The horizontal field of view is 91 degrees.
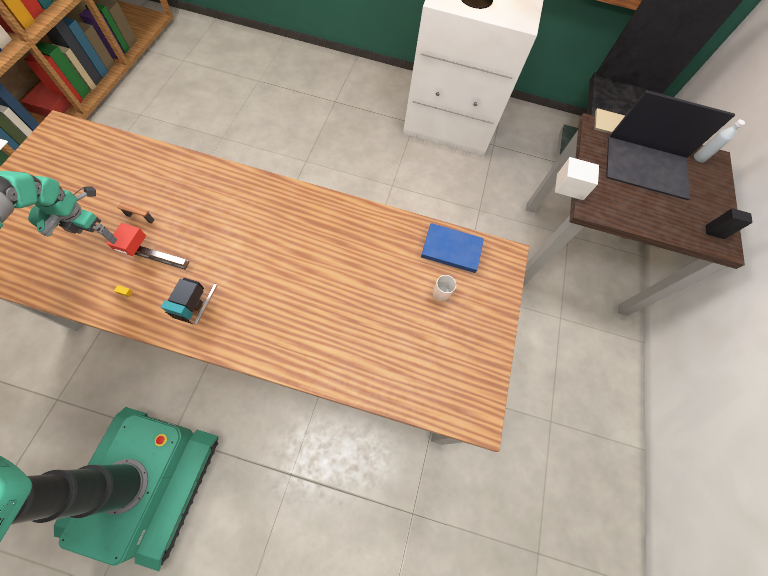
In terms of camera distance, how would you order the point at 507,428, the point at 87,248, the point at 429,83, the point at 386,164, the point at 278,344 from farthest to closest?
the point at 386,164
the point at 429,83
the point at 507,428
the point at 87,248
the point at 278,344

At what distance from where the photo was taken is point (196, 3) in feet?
9.884

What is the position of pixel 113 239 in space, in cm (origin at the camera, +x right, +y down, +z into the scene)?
(-87.6, -15.7, 122.6)

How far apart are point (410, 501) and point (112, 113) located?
3.068m

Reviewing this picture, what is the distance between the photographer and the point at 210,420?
1863mm

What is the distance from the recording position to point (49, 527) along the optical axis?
1.642 meters

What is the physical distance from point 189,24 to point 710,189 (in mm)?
3694

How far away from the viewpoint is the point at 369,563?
1.679 meters

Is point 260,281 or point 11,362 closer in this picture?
point 260,281

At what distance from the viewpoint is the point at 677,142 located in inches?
69.31

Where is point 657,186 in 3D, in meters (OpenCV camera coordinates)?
(1.248, -0.463, 1.728)

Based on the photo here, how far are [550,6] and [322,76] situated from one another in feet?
5.269

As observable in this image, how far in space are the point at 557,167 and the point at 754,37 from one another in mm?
1226

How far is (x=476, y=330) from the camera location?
4.498 ft

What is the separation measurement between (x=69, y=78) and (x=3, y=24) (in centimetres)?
39.2

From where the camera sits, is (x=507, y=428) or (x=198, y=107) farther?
(x=198, y=107)

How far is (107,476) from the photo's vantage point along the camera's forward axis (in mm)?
1333

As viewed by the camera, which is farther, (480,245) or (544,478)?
(544,478)

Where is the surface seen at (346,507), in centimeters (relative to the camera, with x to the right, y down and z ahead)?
(-17.4, 101.9, 175.8)

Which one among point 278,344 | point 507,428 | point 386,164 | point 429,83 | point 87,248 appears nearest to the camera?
point 278,344

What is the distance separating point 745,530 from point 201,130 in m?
3.446

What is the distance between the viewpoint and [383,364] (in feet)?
4.250

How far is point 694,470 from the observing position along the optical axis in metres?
1.651
